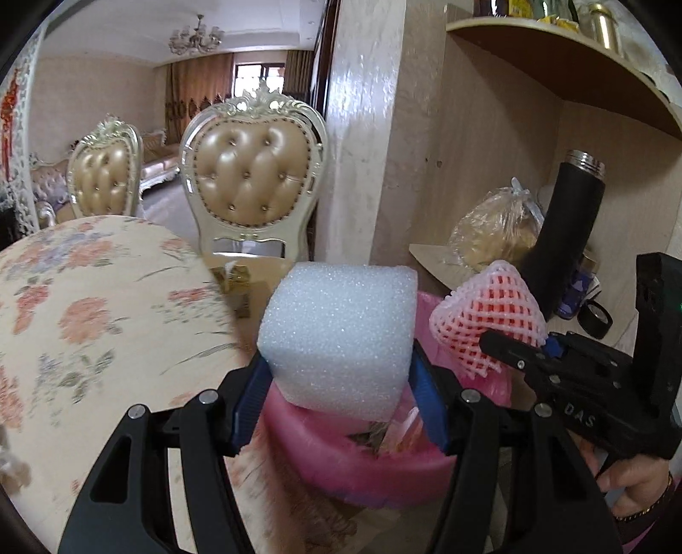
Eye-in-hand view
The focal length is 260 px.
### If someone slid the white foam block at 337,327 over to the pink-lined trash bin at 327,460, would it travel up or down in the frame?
down

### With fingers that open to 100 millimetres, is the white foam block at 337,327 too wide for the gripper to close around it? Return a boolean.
false

